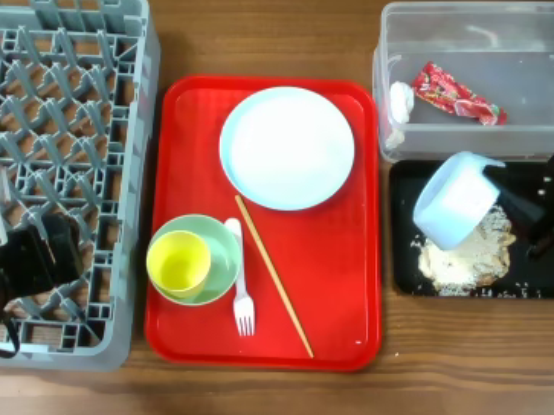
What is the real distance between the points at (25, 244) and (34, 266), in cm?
2.2
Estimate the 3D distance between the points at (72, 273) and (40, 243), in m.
0.04
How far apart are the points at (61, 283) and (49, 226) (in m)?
0.06
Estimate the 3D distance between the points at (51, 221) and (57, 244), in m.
0.02
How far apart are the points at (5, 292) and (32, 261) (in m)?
0.04
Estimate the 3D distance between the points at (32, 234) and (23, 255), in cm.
2.4
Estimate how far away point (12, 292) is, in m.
0.63
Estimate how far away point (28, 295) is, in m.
0.66
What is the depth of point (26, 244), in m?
0.64
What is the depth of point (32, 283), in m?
0.65
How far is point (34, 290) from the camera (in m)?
0.65
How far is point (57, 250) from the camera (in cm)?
65.9
